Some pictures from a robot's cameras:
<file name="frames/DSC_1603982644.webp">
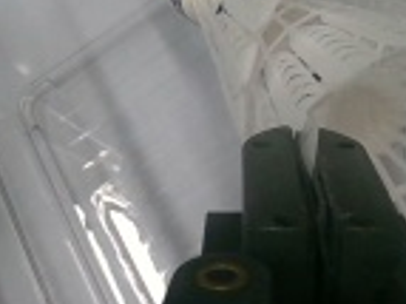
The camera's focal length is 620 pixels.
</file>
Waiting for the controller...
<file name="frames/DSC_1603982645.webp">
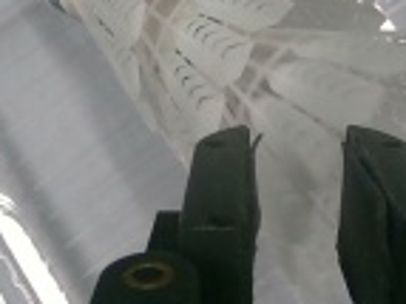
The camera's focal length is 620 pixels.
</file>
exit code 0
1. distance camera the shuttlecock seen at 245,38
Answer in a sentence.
The depth of the shuttlecock seen at 245,38 is 12.9 cm.
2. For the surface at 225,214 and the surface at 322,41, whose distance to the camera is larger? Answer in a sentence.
Of the surface at 225,214 and the surface at 322,41, the one with the larger depth is the surface at 322,41.
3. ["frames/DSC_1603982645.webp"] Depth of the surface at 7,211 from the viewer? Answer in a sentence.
The estimated depth of the surface at 7,211 from the camera is 19.0 cm.
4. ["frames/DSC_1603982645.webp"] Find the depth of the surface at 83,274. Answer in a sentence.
In camera coordinates, the surface at 83,274 has a depth of 17.9 cm.
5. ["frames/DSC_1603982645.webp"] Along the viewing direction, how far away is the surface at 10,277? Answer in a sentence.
Measured from the camera, the surface at 10,277 is 18.3 cm away.
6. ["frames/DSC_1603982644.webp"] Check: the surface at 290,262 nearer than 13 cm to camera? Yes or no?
yes
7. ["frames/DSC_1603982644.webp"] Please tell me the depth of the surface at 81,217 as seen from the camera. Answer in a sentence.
The picture puts the surface at 81,217 at a depth of 19.3 cm.
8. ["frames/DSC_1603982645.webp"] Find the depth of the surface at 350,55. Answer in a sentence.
The estimated depth of the surface at 350,55 from the camera is 11.6 cm.
